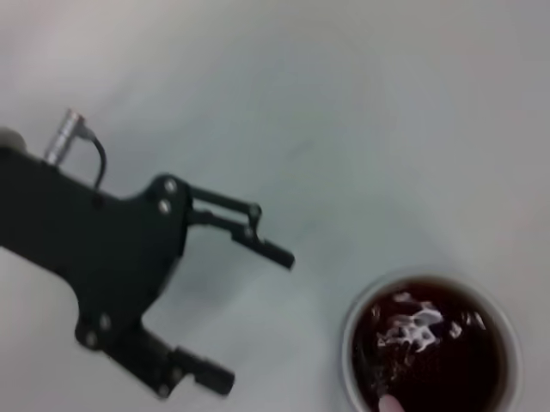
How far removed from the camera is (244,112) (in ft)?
1.252

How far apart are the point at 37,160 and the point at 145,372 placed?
4.42 inches

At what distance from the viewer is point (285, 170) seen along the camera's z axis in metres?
0.363

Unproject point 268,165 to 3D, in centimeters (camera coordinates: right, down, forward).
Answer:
(-0.9, -3.0, 36.7)

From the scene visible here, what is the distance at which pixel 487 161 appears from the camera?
33.9 centimetres

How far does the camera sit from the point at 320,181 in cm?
35.6

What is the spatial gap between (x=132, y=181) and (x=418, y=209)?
0.204m

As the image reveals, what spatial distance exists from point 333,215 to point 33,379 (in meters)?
0.231

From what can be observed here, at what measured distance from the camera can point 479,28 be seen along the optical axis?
0.364 metres

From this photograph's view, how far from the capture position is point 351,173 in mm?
354

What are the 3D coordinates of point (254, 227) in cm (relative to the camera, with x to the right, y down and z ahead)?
(-1.2, 1.0, 25.0)

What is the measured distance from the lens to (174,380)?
0.246 metres

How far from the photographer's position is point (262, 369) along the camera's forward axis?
1.082ft

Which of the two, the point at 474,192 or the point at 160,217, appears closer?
the point at 160,217

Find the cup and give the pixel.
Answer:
(430,343)

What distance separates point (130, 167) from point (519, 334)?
11.15 inches

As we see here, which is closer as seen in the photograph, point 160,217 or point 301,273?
point 160,217
